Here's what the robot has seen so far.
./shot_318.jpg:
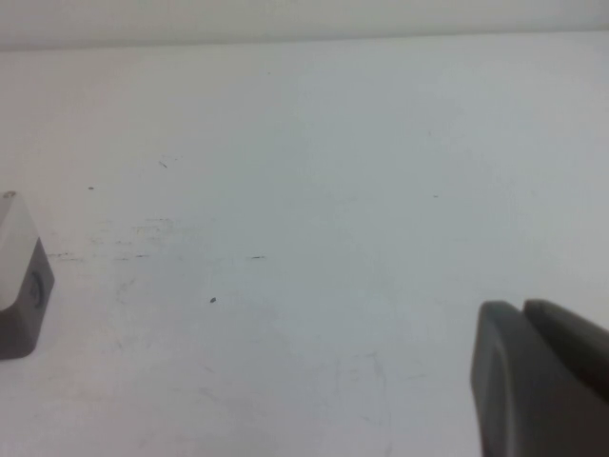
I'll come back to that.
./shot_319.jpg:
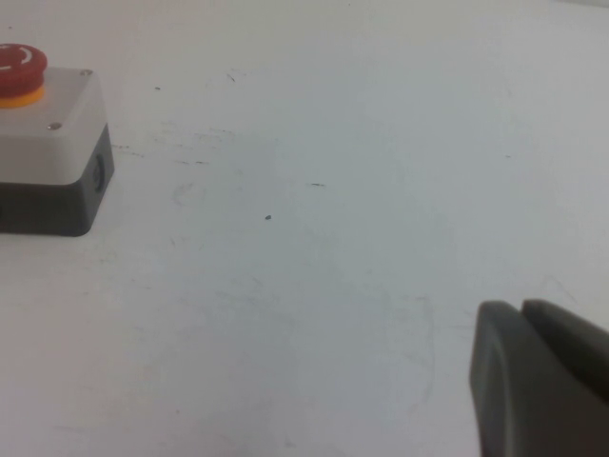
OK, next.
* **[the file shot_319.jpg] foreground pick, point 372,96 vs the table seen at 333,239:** table seen at 333,239
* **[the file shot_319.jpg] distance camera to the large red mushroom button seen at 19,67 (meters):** 0.282
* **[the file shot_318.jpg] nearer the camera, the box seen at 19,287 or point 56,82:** box seen at 19,287
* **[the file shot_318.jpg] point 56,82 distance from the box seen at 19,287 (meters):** 0.404
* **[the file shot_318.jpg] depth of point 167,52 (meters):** 0.709
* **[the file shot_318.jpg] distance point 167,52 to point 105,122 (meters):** 0.191
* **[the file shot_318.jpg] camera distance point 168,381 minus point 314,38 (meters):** -0.406
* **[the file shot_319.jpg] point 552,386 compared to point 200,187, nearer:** point 552,386
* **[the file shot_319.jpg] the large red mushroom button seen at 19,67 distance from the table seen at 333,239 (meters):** 0.184
